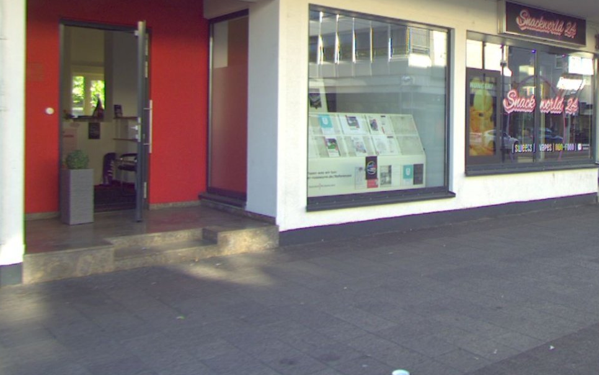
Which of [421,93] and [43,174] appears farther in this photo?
[421,93]

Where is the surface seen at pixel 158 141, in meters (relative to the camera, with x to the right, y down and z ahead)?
(-1.85, -0.60, 8.38)

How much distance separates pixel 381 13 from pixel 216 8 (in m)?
2.22

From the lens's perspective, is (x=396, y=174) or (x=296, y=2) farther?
(x=396, y=174)

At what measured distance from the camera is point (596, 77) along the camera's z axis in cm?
1286

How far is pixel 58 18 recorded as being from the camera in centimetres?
752

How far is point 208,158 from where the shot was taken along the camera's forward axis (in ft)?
28.8

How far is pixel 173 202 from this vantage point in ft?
28.1

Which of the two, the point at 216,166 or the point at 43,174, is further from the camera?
the point at 216,166

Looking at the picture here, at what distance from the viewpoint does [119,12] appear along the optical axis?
791 cm

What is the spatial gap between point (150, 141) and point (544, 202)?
6497mm

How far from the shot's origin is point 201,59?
8619 millimetres

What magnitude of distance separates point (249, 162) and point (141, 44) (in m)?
1.83

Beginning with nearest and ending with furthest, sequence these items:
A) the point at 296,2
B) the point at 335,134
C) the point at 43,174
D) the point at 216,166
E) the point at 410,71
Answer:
the point at 296,2 → the point at 43,174 → the point at 335,134 → the point at 216,166 → the point at 410,71

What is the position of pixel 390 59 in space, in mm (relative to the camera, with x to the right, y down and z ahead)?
(1496, -2015, 9913)

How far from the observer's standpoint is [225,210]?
8.19 metres

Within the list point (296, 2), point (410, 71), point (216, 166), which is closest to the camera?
point (296, 2)

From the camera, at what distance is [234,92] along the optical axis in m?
8.90

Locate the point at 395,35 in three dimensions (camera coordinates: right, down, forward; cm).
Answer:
(156, -237, 980)

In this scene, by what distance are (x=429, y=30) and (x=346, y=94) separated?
2204mm

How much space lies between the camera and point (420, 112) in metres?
9.44

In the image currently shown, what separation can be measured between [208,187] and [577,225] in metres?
5.38

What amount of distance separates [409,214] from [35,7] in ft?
17.2
